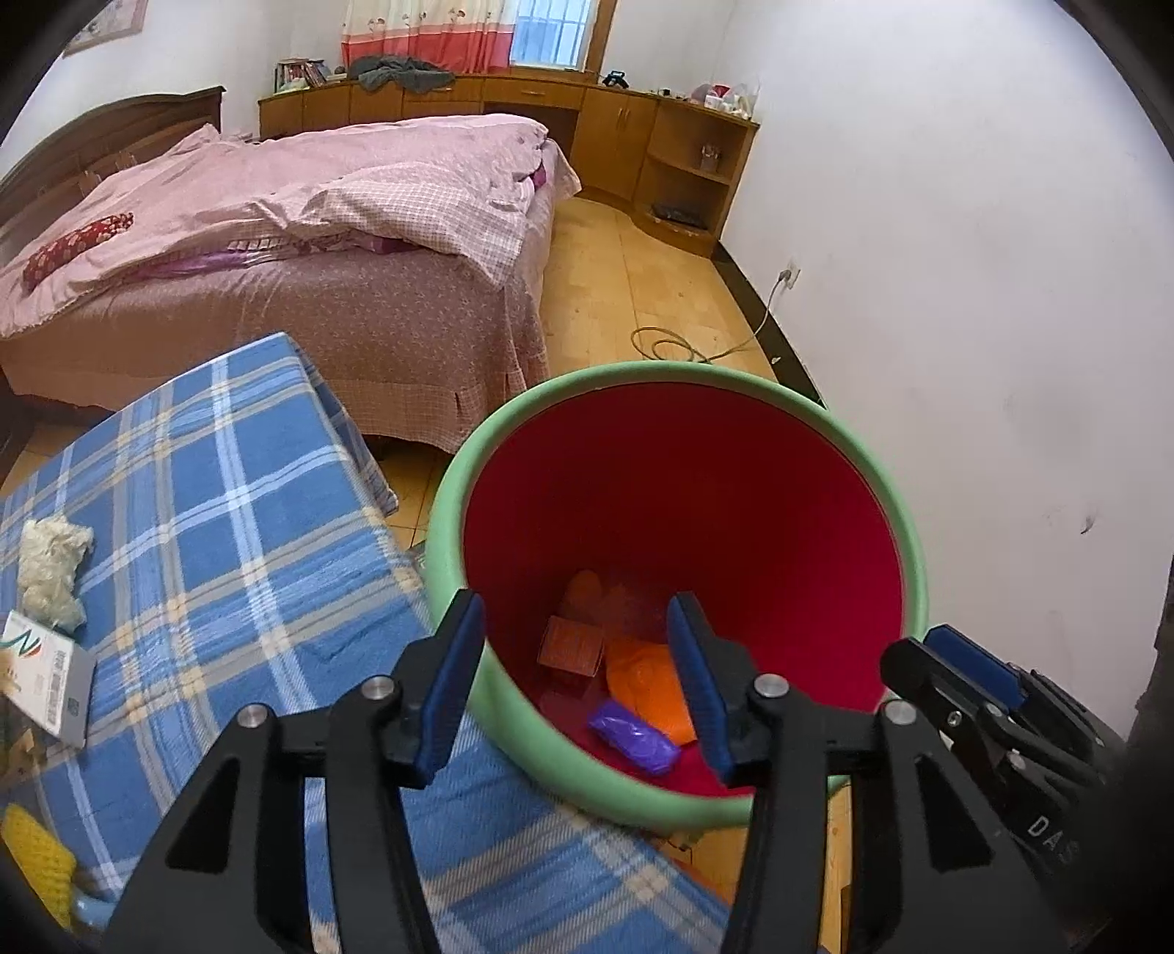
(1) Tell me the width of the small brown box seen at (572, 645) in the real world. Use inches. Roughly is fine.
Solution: 2 in wide.
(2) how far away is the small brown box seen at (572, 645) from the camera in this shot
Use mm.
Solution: 351 mm, roughly.
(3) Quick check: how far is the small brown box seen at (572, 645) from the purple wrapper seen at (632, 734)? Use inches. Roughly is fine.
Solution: Looks like 3 in.
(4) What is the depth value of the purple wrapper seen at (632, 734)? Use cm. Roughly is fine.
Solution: Around 31 cm.
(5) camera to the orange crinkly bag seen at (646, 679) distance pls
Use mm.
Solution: 363 mm from the camera.
